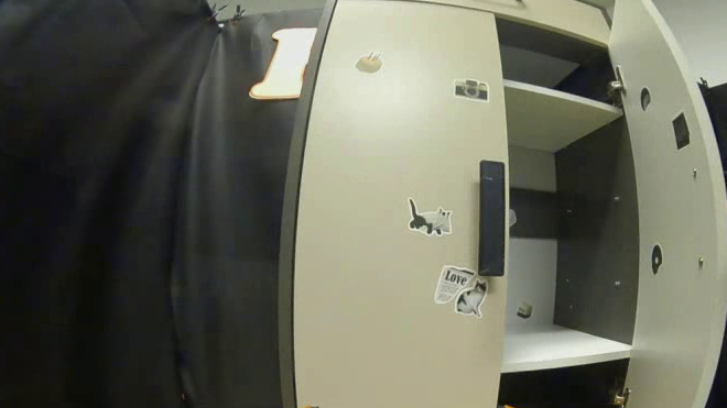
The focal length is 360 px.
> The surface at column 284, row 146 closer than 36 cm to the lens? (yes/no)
no
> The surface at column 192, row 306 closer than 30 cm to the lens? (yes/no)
no
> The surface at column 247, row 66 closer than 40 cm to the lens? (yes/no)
no
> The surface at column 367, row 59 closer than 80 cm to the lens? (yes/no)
yes
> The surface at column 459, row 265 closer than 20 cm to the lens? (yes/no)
no
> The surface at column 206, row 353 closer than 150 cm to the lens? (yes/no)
yes
